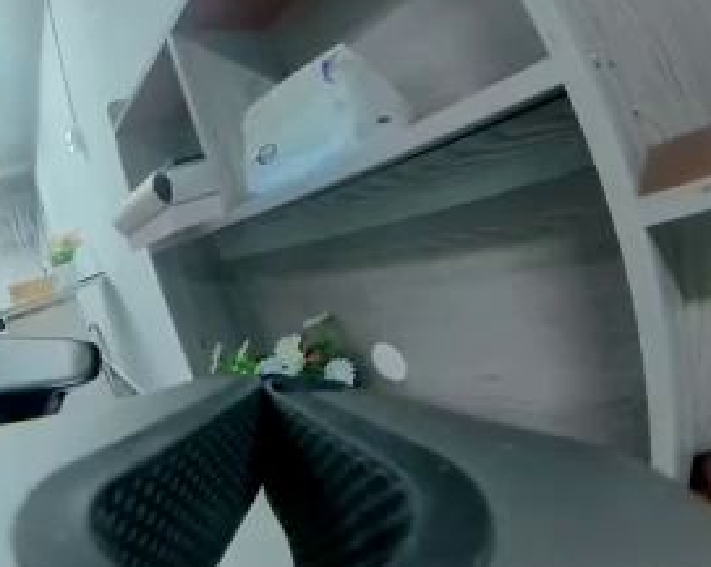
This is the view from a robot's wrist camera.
As for the surface at <581, 333> and the surface at <257, 262>, the farther away is the surface at <257, 262>.
In camera coordinates, the surface at <155, 471> has a depth of 7 centimeters.
Weighing the surface at <325, 24> against the surface at <134, 270> for camera distance, the nearer is the surface at <325, 24>.
distance from the surface at <35, 327> to the surface at <3, 14> is roughly 188 centimeters
Along the camera's viewing axis, the surface at <3, 14> is 131 centimeters out.
Straight-line distance, the surface at <134, 270> to the surface at <257, 262>: 88 centimeters.
Judging by eye, the surface at <35, 327> is 122 centimeters from the camera.
